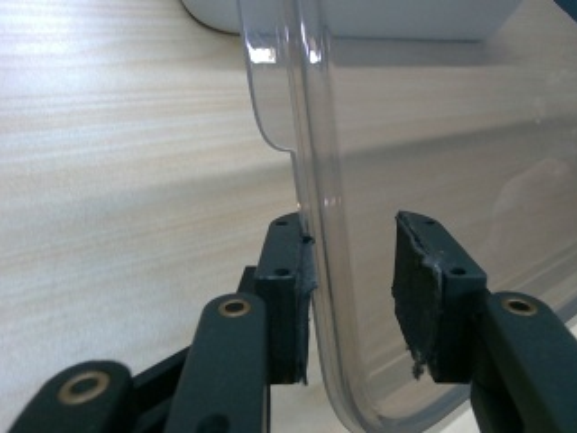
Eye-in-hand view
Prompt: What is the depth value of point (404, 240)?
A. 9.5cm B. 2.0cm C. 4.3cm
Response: A

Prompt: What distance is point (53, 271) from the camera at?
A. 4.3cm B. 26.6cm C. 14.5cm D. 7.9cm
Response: C

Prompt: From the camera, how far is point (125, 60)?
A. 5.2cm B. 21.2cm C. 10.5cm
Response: B

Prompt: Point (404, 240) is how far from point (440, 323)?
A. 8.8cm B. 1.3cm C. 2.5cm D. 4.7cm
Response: C

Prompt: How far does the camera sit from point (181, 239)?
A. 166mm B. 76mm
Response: A

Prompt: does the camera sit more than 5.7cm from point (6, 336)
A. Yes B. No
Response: A

